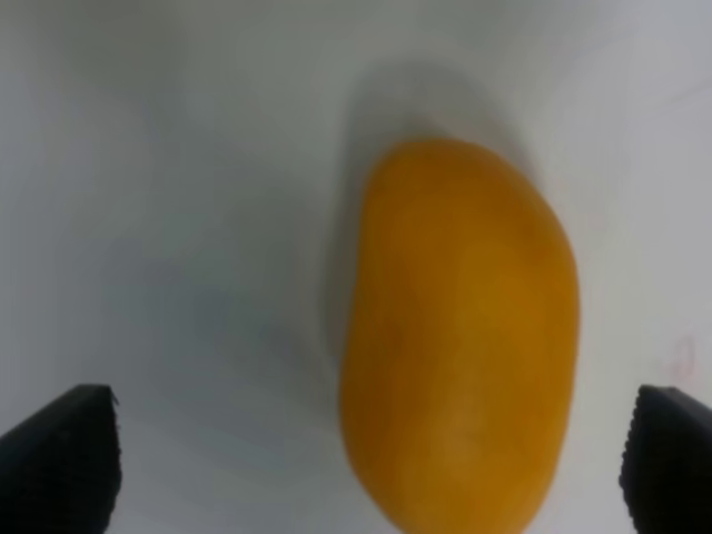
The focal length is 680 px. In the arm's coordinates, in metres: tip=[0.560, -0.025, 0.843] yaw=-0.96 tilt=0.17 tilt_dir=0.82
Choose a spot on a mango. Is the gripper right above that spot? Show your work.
Mango: at (457, 333)
Spot straight below the gripper: (368, 331)
Gap right in the picture ≈ 0.021 m
Gap up in the picture ≈ 0.004 m
Picture right, in the arm's axes = (cos(yaw), sin(yaw)) = (cos(-0.96), sin(-0.96)) = (0.574, -0.819)
Picture up, in the arm's axes = (-sin(yaw), cos(yaw)) = (0.819, 0.574)
Move = gap right × picture right + gap up × picture up = 0.021 × (0.574, -0.819) + 0.004 × (0.819, 0.574) = (0.015, -0.015) m
Target = tip + move = (0.560, -0.025) + (0.015, -0.015) = (0.575, -0.040) m
Length of the move = √(0.015² + (-0.015)²) = 0.021 m
Lined up (within 0.02 m)? 0.021 ≥ 0.02, so no
